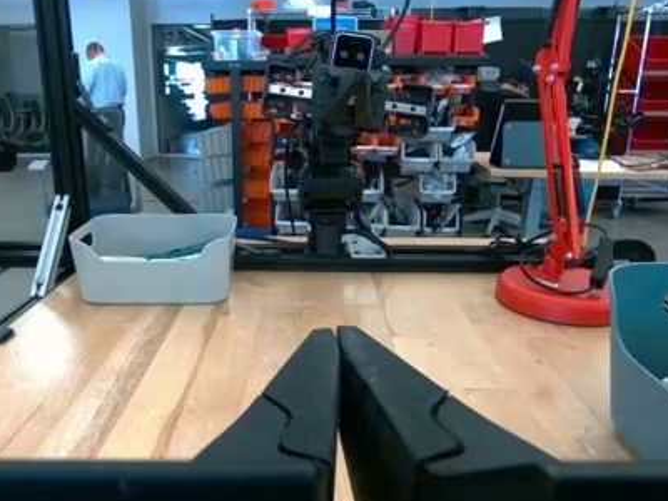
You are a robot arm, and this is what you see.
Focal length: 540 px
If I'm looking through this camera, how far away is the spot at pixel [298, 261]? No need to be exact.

767 millimeters

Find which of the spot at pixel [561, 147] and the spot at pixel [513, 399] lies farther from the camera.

the spot at pixel [561, 147]

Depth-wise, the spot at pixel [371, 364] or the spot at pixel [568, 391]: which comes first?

the spot at pixel [371, 364]

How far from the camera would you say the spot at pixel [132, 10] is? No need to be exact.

4386 millimeters

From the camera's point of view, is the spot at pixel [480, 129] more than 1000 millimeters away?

yes

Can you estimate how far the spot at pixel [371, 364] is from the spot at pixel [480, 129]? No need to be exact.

2521 millimeters

